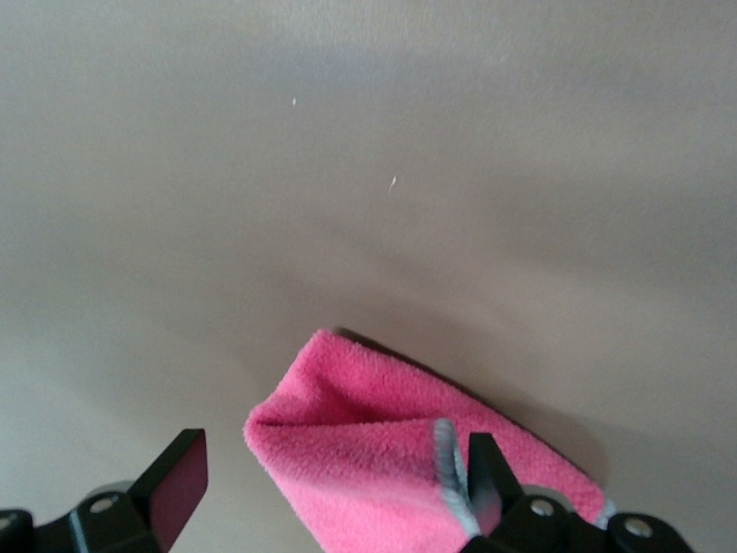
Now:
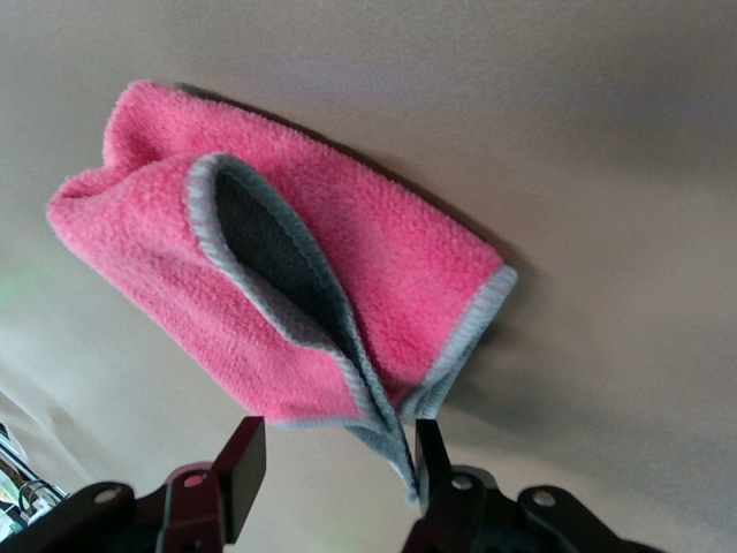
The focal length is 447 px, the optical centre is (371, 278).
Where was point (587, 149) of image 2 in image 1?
[668, 435]
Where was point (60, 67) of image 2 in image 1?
[218, 290]
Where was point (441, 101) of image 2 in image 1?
[571, 390]
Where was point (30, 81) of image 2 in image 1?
[174, 289]
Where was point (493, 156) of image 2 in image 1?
[602, 426]
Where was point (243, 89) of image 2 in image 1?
[407, 347]
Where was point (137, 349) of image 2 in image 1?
hidden
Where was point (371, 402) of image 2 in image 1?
out of view
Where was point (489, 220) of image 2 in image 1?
[592, 462]
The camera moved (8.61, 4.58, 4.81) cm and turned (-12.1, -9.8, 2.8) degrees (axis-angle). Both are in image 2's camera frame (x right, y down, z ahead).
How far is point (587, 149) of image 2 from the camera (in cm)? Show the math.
In image 1: (668, 435)
Lens distortion: small
With the camera's turn undone = (668, 435) rotated by (12.1, 9.8, -2.8) degrees = (780, 332)
Shift in x = 780 - 587 = 193 px
Pixels from centre = 780 - 371 = 409 px
Depth = (focal length * move right - pixels from centre * move ahead) / shift = (447 * 8.61 - 409 * 4.81) / 193 = (3848.67 - 1967.29) / 193 = 1881.38 / 193 = 9.7 cm
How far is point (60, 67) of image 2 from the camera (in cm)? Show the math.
In image 1: (218, 290)
Lens distortion: small
With the camera's turn undone = (218, 290) rotated by (12.1, 9.8, -2.8) degrees = (297, 201)
Shift in x = 297 - 60 = 237 px
Pixels from centre = 297 - 371 = -74 px
Depth = (focal length * move right - pixels from centre * move ahead) / shift = (447 * 8.61 - (-74) * 4.81) / 237 = (3848.67 - (-355.94)) / 237 = 4204.61 / 237 = 17.7 cm
